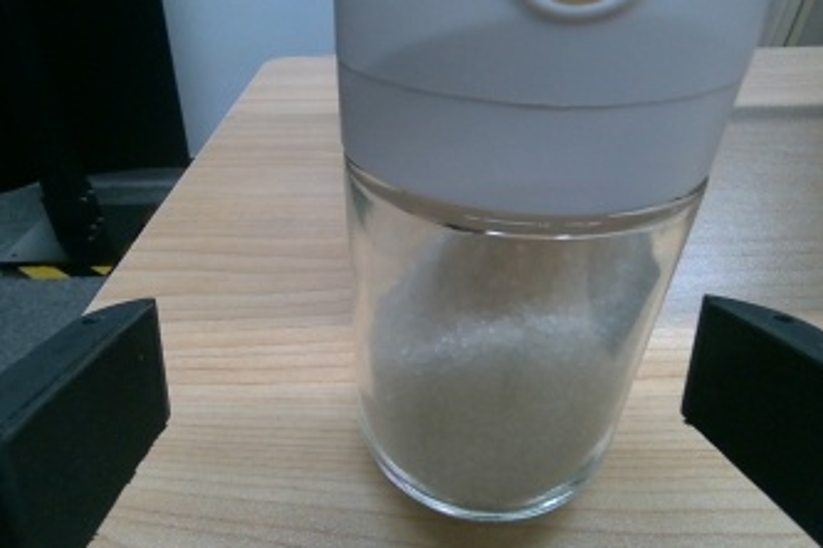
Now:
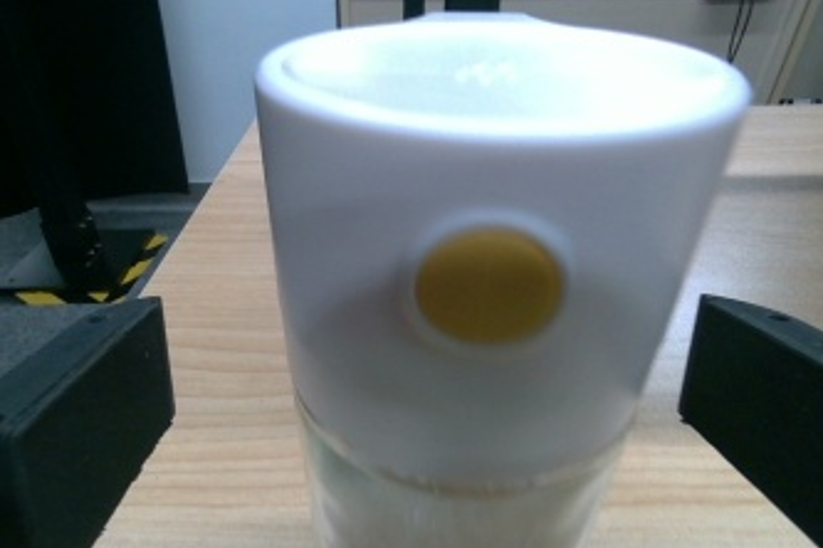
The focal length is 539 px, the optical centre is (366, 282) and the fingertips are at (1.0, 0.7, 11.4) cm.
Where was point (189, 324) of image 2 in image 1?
[207, 234]
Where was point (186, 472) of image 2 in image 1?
[215, 356]
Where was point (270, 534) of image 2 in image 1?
[304, 406]
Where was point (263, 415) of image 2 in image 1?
[289, 308]
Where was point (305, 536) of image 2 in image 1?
[339, 407]
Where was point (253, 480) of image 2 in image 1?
[283, 361]
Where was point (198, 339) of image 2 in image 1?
[218, 246]
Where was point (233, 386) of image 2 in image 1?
[256, 285]
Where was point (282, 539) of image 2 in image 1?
[317, 409]
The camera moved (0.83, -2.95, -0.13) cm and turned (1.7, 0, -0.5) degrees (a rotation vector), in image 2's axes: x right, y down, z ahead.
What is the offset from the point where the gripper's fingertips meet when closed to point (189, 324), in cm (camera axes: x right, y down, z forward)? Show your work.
Same point in image 1: (207, 234)
Lens distortion: small
Corrected for the turn = (207, 234) rotated by (-1.7, 0, 0.5) degrees = (208, 249)
Shift in y = 249 − 324 = -75 px
Pixels from centre = 249 − 282 = -33 px
Depth = (focal length × move down − pixels from centre × move ahead) / shift = (539 × (-2.95) − (-33) × (-0.13)) / (-75) = (-1590.05 − 4.29) / (-75) = -1594.34 / (-75) = 21.3 cm
Right of the camera = (x − centre x) × depth / focal length = (189 − 366) × 21.3 / 539 = -7.0 cm
Down from the camera = (y − centre y) × depth / focal length = (324 − 282) × 21.3 / 539 = 1.7 cm
Offset = (right, down, depth) − fingertips = (-7.0, 1.7, 21.3) − (1.0, 0.7, 11.4) = (-8.0, 1.0, 9.9) cm
If I closed now, would that point be between the fingertips? no
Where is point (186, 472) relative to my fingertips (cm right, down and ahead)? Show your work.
Same point in image 1: (215, 356)
Lens distortion: small
Corrected for the turn = (215, 356) rotated by (-1.7, 0, 0.5) degrees = (214, 371)
Shift in y = 371 − 472 = -101 px
Pixels from centre = 371 − 282 = 89 px
Depth = (focal length × move down − pixels from centre × move ahead) / shift = (539 × (-2.95) − 89 × (-0.13)) / (-101) = (-1590.05 − (-11.57)) / (-101) = -1578.48 / (-101) = 15.6 cm
Right of the camera = (x − centre x) × depth / focal length = (186 − 366) × 15.6 / 539 = -5.2 cm
Down from the camera = (y − centre y) × depth / focal length = (472 − 282) × 15.6 / 539 = 5.5 cm
Offset = (right, down, depth) − fingertips = (-5.2, 5.5, 15.6) − (1.0, 0.7, 11.4) = (-6.2, 4.8, 4.2) cm
If I closed now, would that point be between the fingertips? no
